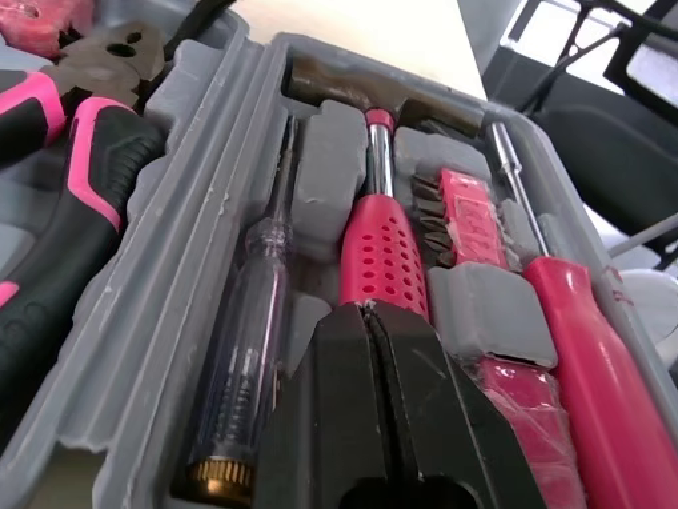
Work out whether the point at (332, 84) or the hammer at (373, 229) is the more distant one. The point at (332, 84).
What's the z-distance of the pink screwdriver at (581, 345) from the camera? About 11.9 centimeters.
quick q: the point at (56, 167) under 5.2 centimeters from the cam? No.
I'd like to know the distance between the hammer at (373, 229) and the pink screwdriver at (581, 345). About 5.5 centimeters.
